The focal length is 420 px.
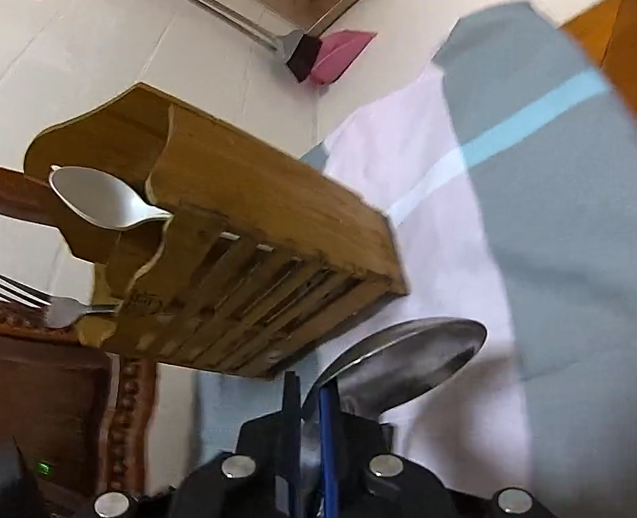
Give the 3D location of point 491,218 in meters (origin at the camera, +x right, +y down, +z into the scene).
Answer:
(0.085, -0.021, 0.192)

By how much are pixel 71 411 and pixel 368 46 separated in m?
1.373

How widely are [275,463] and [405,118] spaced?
25.2cm

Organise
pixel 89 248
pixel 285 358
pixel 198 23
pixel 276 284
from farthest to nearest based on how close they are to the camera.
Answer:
pixel 198 23 → pixel 285 358 → pixel 89 248 → pixel 276 284

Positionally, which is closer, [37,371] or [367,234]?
[367,234]

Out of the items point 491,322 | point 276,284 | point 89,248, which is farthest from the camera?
point 89,248

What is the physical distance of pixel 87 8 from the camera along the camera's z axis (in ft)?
2.844

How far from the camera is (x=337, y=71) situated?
137.0 cm

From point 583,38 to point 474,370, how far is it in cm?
19.8

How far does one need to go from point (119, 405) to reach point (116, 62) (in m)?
0.927

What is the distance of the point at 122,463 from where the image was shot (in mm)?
272

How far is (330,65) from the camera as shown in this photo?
1357 millimetres

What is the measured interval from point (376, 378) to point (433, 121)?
0.184 meters

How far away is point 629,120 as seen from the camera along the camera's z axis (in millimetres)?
138

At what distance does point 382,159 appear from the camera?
0.283 m

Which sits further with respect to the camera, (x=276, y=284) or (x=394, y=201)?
(x=394, y=201)

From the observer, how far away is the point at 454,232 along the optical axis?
0.211 meters

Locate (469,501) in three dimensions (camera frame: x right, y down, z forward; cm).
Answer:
(2.9, 4.6, 6.6)

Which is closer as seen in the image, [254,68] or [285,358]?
[285,358]

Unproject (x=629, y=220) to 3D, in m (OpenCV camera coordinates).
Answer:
(0.125, -0.017, 0.131)

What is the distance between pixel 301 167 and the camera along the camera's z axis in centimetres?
22.1

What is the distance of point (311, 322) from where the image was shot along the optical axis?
0.245 metres
